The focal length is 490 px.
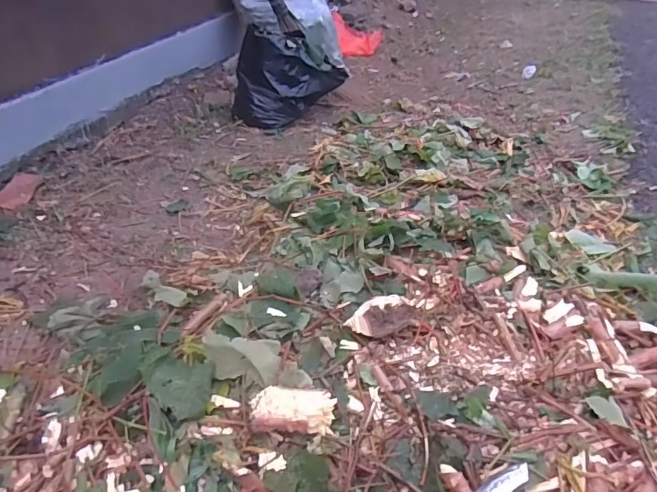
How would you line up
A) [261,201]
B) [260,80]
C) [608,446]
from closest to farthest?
[608,446] < [261,201] < [260,80]

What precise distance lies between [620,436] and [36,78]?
161.4cm

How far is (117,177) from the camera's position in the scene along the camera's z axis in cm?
144.8

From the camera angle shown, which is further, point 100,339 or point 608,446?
point 100,339

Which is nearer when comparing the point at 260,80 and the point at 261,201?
the point at 261,201

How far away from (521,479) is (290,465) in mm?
328

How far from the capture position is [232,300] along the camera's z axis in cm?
102.1

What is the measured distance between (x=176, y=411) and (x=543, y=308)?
0.726 metres

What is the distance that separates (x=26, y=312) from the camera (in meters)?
0.976

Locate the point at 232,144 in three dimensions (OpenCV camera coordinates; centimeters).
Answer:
(-33.6, -35.6, 170.4)

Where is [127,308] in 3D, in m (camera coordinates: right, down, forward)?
(-0.412, 0.127, 0.994)

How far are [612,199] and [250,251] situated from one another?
44.80 inches

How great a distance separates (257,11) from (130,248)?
1.381 m

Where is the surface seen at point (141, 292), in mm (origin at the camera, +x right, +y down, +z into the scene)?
(-406, 101, 1055)

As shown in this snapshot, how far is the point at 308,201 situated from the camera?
1371 mm

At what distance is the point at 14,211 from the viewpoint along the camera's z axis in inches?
49.00

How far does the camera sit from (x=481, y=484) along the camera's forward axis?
704mm

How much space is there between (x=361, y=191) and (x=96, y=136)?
2.982 ft

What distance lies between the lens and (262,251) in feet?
3.801

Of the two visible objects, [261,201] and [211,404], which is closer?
[211,404]

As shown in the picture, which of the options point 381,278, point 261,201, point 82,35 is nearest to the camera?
point 381,278

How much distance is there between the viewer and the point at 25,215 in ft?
4.081

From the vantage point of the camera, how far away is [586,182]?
1.575 meters
